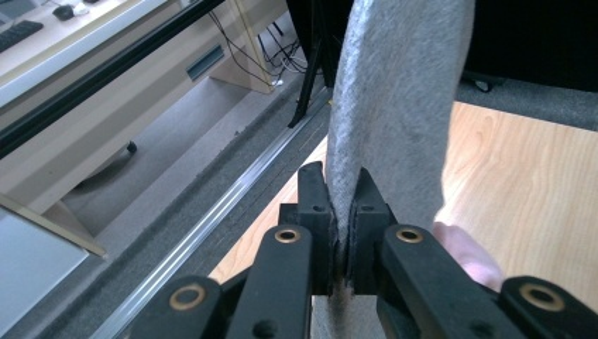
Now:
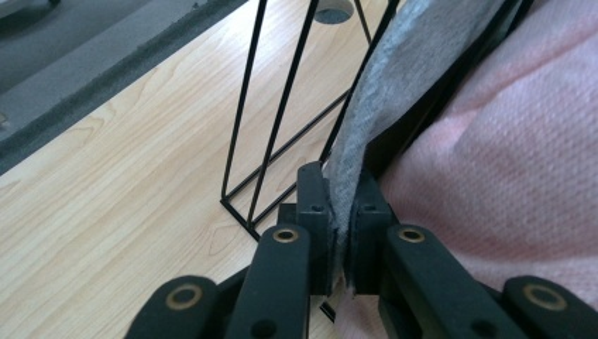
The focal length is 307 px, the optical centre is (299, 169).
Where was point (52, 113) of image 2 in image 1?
[138, 241]
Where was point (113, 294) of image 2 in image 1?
out of view
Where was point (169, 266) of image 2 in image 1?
out of view
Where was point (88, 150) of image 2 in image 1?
hidden
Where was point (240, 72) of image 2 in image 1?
hidden
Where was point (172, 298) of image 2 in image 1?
on the gripper
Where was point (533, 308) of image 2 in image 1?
on the gripper
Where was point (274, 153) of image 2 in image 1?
hidden
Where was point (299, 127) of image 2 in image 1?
hidden
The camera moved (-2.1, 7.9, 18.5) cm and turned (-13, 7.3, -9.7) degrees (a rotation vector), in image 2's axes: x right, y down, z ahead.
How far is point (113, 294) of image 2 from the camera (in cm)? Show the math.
In image 1: out of view, so can't triangulate
Depth ~ 21.1 cm
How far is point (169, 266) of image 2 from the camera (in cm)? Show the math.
In image 1: out of view, so can't triangulate
Depth ~ 21.8 cm
